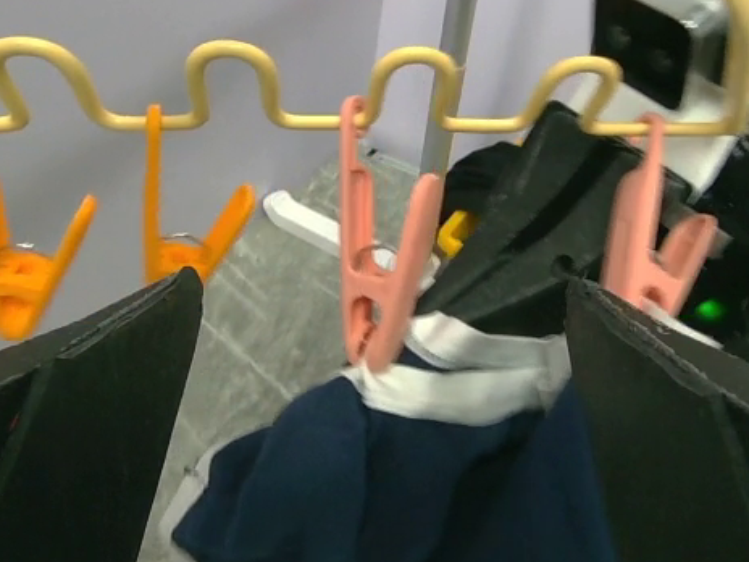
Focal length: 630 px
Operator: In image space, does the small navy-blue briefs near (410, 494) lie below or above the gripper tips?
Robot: below
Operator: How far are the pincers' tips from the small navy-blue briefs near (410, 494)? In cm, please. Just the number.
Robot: 7.3
